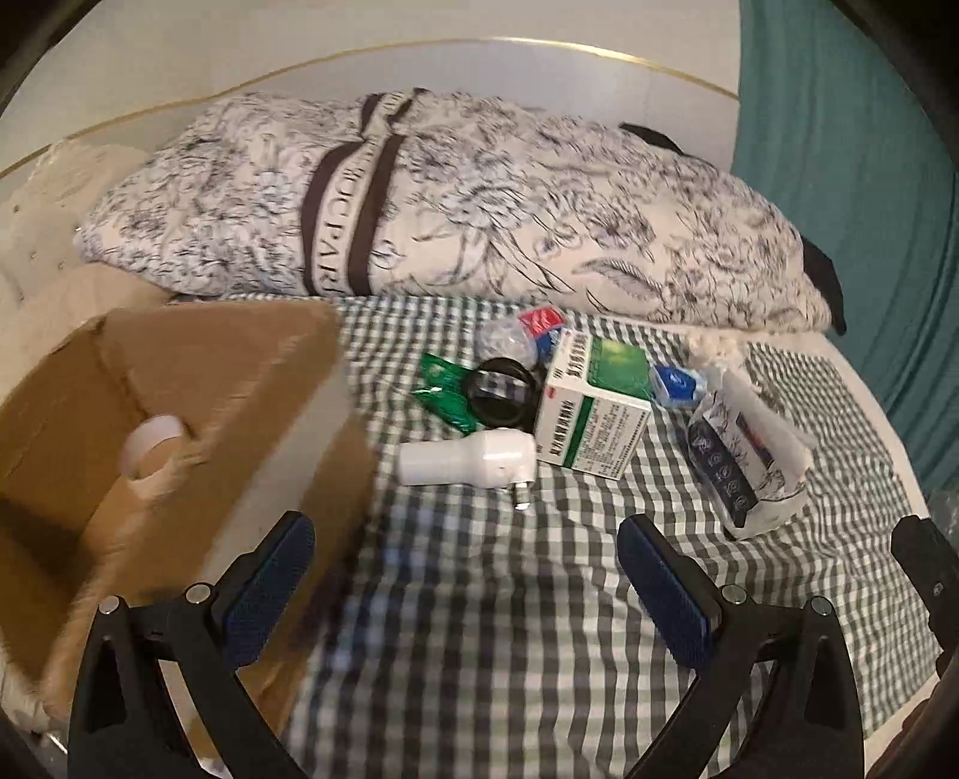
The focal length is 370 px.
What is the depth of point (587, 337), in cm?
29.4
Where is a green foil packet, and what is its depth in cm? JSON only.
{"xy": [445, 389], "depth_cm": 32.1}
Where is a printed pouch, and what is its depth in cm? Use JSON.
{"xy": [745, 465], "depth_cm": 22.5}
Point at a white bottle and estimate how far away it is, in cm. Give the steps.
Position in the image: (467, 458)
Edges: (400, 444), (536, 473)
Size in pixels = sqrt((536 - 400)^2 + (473 - 444)^2) = 139 px
Actual size ≈ 9.9 cm
Depth = focal length * actual size / size in pixels = 370 * 9.9 / 139 = 26.4 cm
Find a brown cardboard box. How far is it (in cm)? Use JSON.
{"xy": [198, 419], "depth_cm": 25.6}
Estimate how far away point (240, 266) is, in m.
0.47
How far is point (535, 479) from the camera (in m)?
0.28
